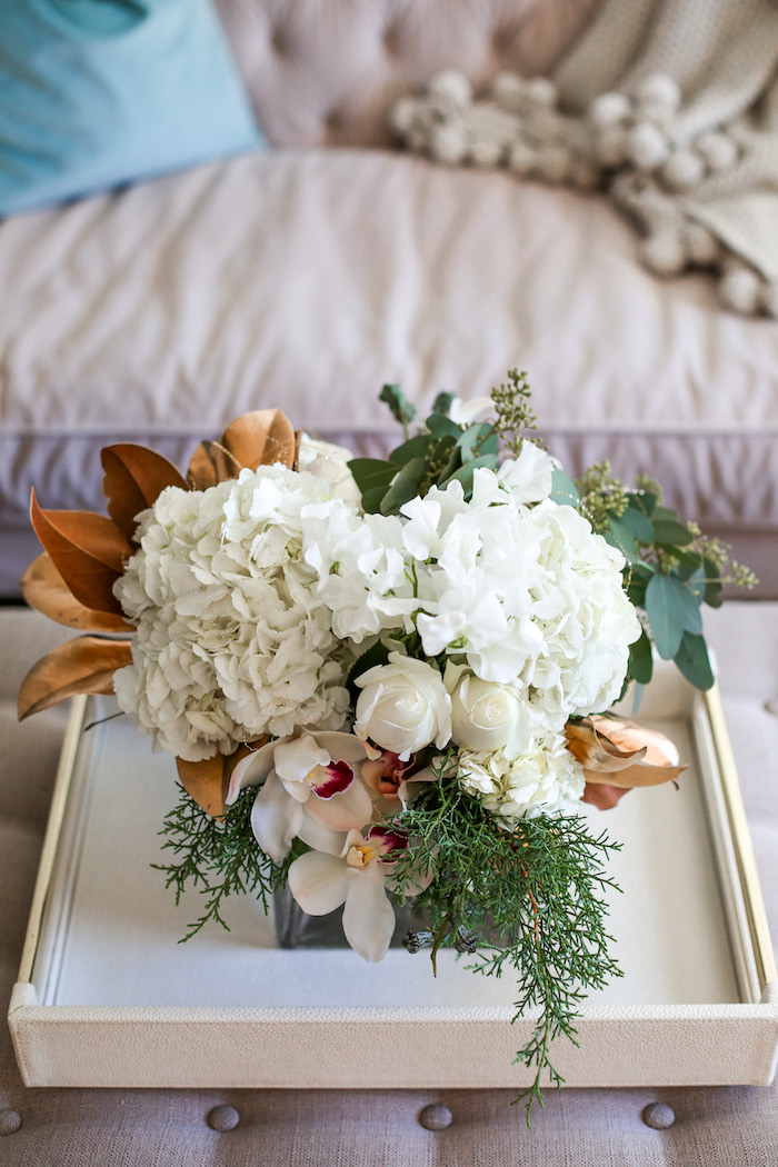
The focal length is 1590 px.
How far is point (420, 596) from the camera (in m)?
0.836
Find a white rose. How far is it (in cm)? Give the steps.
Location: (404, 706)
Endpoints: (376, 666), (439, 748)
Size in the image = sqrt((439 - 376)^2 + (748 - 666)^2) = 103 px
True size: about 5.4 cm
Distance = focal length * true size / size in the image = 1590 * 5.4 / 103 = 83.4 cm
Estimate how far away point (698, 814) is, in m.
1.151
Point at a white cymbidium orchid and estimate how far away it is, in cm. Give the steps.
Location: (303, 789)
Endpoints: (228, 804), (367, 755)
Size in the image = sqrt((367 - 228)^2 + (804 - 755)^2) = 147 px
True size: about 8.2 cm
Distance = focal length * true size / size in the image = 1590 * 8.2 / 147 = 88.7 cm
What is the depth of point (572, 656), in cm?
83.3
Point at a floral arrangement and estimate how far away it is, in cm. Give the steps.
Location: (386, 676)
Endpoints: (37, 500), (660, 780)
Size in the image = sqrt((660 - 37)^2 + (780 - 500)^2) = 683 px
True size: about 37.9 cm
Distance = focal length * true size / size in the image = 1590 * 37.9 / 683 = 88.2 cm
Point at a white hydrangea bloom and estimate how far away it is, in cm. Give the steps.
Location: (230, 616)
Endpoints: (220, 751), (241, 471)
Size in the image = sqrt((241 - 220)^2 + (751 - 471)^2) = 281 px
True size: about 15.2 cm
Distance = focal length * true size / size in the image = 1590 * 15.2 / 281 = 86.0 cm
